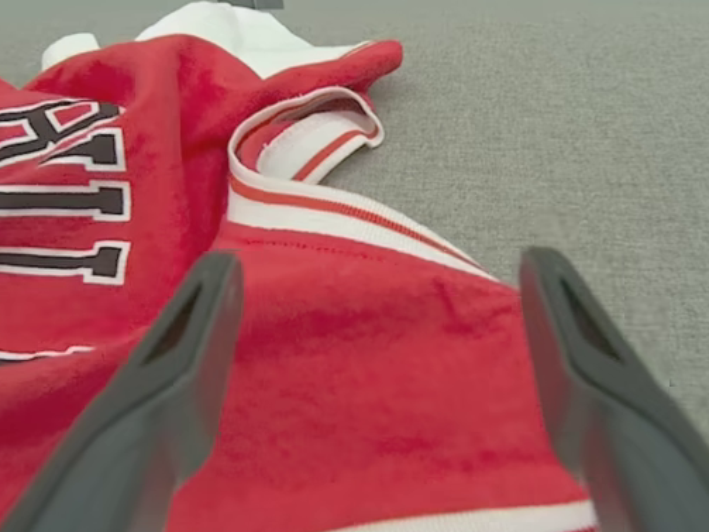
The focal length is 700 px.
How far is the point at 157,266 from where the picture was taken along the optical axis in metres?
0.198

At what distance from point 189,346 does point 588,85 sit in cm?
26.1

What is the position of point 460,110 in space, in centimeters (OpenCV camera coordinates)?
(4.5, -6.5, 28.8)

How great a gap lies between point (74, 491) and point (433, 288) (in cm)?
10.7

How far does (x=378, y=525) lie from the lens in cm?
14.3

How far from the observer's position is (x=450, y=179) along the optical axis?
251 mm

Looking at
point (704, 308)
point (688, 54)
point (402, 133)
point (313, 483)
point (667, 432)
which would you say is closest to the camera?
point (667, 432)

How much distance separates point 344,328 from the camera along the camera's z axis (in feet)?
0.534

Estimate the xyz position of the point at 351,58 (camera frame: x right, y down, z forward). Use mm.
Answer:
(-1, -83, 274)

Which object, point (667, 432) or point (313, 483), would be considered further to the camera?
point (313, 483)

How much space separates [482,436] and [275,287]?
0.186 feet

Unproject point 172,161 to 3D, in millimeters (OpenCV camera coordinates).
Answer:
(-55, -32, 211)

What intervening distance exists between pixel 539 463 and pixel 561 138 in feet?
0.505

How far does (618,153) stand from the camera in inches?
10.19

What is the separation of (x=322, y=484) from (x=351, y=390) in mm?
21

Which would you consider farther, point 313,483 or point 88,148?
point 88,148

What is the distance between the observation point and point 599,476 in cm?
7.9

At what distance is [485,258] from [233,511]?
0.368 ft

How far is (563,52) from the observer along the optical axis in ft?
1.079

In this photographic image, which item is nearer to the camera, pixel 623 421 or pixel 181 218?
pixel 623 421

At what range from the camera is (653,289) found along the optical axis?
0.209 meters

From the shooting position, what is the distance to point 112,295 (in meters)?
0.198

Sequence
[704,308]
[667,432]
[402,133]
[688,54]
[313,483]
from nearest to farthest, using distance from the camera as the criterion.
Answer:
1. [667,432]
2. [313,483]
3. [704,308]
4. [402,133]
5. [688,54]
